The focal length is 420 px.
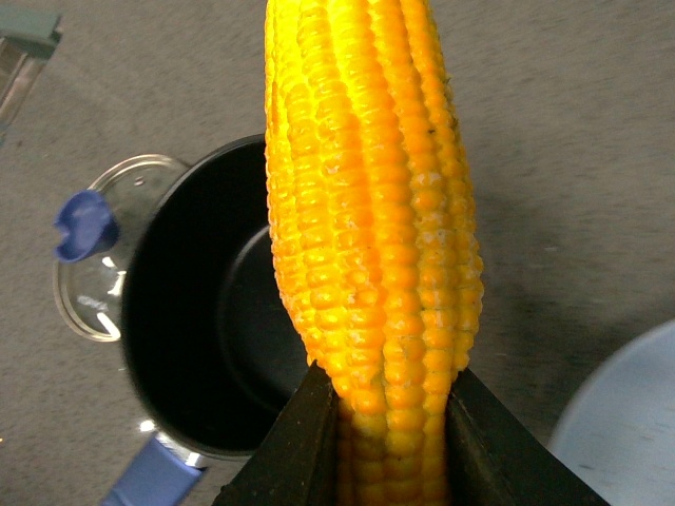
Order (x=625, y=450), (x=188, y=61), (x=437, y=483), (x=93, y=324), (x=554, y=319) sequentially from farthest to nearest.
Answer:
1. (x=188, y=61)
2. (x=93, y=324)
3. (x=554, y=319)
4. (x=625, y=450)
5. (x=437, y=483)

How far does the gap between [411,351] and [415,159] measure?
1.45 inches

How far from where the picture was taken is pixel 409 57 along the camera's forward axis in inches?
3.43

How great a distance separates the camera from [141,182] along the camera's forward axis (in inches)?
15.47

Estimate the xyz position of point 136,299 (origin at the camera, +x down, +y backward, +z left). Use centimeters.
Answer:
(2.5, -25.4, 12.2)

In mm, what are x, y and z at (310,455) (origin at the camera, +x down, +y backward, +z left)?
(31, -66, 4)

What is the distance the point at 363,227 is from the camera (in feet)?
0.26

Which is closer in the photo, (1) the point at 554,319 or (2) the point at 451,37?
(1) the point at 554,319

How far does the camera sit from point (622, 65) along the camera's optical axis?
0.850 ft

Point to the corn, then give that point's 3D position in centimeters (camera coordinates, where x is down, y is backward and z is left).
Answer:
(368, 221), at (-0.7, -8.0, -0.6)

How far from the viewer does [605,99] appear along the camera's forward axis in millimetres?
258

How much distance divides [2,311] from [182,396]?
315 millimetres

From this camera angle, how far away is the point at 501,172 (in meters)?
0.27

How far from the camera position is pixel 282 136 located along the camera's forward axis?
0.09 meters

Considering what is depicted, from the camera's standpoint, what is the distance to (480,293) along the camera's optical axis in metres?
0.09

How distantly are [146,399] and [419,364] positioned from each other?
0.630ft

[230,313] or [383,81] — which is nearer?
[383,81]

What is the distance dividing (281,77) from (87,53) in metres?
0.54
